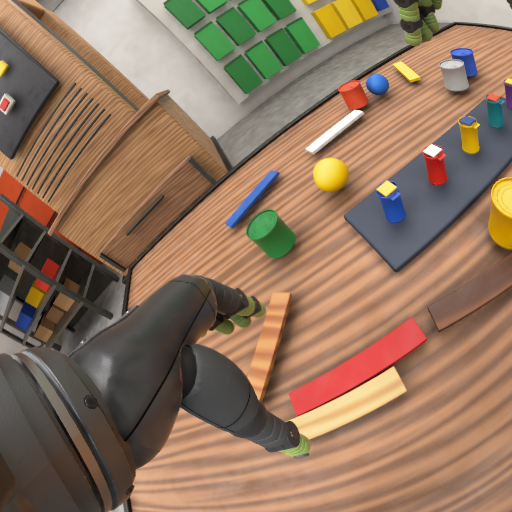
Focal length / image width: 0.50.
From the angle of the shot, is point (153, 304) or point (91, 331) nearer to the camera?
point (153, 304)

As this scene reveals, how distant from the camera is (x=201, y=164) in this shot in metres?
1.54

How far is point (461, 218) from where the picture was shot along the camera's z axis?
10.02 inches

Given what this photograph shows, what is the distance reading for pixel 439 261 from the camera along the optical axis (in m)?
0.25

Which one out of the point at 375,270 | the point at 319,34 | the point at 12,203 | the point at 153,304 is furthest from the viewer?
the point at 319,34

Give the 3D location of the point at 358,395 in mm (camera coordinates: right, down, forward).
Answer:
(102, 139, 217)

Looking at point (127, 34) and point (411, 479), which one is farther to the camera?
point (127, 34)

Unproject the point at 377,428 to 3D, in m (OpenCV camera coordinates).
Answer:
(0.123, 0.174, 0.200)

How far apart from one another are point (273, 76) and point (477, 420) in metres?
4.44

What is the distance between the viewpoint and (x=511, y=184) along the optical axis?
0.555 ft

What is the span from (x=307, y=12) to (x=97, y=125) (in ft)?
12.86

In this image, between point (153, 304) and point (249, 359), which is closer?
point (153, 304)

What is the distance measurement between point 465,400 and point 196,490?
363mm

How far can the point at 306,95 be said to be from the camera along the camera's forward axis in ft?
9.81

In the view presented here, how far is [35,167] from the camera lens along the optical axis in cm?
111.3

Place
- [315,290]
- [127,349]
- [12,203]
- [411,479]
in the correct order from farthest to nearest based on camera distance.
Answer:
1. [12,203]
2. [315,290]
3. [411,479]
4. [127,349]

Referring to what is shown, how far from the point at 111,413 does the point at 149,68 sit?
4.54 m

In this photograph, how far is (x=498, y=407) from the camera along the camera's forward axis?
0.13 metres

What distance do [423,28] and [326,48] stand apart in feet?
16.35

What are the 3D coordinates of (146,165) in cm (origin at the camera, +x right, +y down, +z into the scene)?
(-68.0, -56.2, 143.6)

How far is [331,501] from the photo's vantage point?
0.568 ft

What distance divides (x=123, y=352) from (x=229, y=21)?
423.4 cm

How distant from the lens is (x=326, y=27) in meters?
2.87
